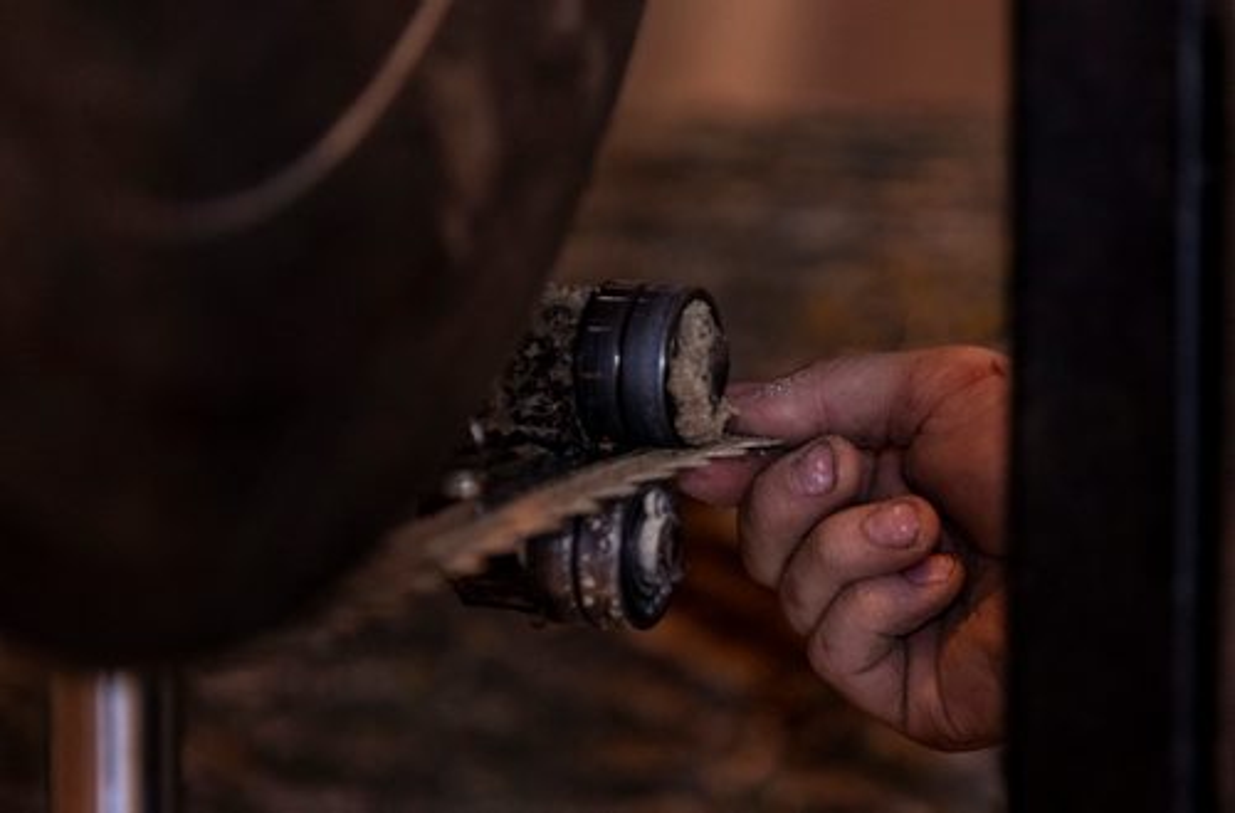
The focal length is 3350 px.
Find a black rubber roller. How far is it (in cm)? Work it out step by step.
Location: (638, 362)
Opposite edges: (621, 443), (655, 285)
Apparent span = √((655 - 621)² + (443 - 285)²) = 162 px
Real span ≈ 3.9 cm
Distance = focal length × real span / apparent span = 3350 × 3.9 / 162 = 80.6 cm
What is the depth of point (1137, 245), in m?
0.66
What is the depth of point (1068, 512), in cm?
67.0
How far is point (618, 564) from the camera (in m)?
0.79
